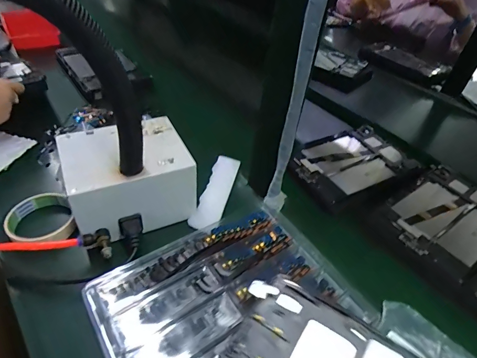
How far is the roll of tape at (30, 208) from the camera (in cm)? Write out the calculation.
Opposite edges: (3, 223), (74, 218)
True size ≈ 9.9 cm
Size in the image = √((74 - 3)² + (223 - 218)²) = 71 px
Focal length ≈ 330 px
Distance from the camera = focal length × true size / size in the image = 330 × 9.9 / 71 = 46.0 cm
